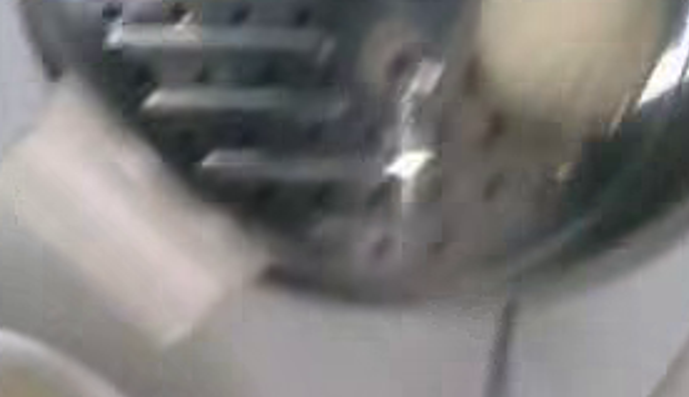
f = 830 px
* **distance camera to the shiny perforated pot located at <423, 58> (inches):** 13
* **lens-to-surface at <233, 88> distance (inches):** 13
* **the surface at <320, 310> distance from the shiny perforated pot located at <423, 58> (inches):** 7
